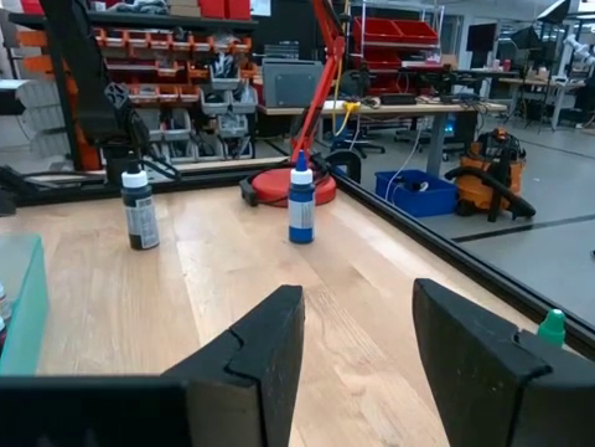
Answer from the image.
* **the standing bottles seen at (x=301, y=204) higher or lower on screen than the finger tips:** Higher.
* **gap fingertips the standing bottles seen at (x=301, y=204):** 40.7 cm.
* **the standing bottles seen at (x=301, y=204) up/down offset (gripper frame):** Down: 10.0 cm.
